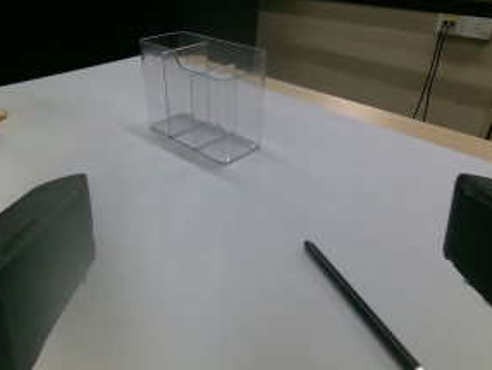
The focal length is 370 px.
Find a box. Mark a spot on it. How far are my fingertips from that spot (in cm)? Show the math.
Where the fingertips would meet: pixel (262, 191), depth ≈ 11.2 cm
Box: pixel (205, 126), depth ≈ 35.8 cm
Ahead = object depth − fingertip depth = 35.8 − 11.2 = 24.6 cm
Right of the fingertips ≈ -3.5 cm
Down from the fingertips ≈ -4.4 cm
Straight-line distance = √(ahead² + right² + down²) = √(24.6² + (-3.5)² + (-4.4)²) = 25.2 cm
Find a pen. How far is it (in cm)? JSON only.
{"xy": [372, 322], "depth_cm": 20.7}
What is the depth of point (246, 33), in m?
1.407
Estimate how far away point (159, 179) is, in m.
0.340
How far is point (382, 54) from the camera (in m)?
1.392
